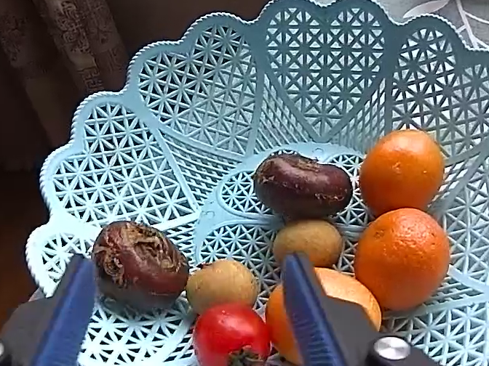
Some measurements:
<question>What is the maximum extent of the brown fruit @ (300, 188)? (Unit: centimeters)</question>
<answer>About 4 centimeters, I think.</answer>
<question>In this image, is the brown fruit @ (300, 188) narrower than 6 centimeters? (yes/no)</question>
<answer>yes</answer>
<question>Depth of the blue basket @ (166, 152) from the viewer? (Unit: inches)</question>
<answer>It's about 9 inches away.</answer>
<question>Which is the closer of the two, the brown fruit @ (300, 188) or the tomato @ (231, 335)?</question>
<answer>The tomato is the nearer one.</answer>
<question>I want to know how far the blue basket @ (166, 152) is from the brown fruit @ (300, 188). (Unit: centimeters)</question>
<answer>approx 8 centimeters</answer>
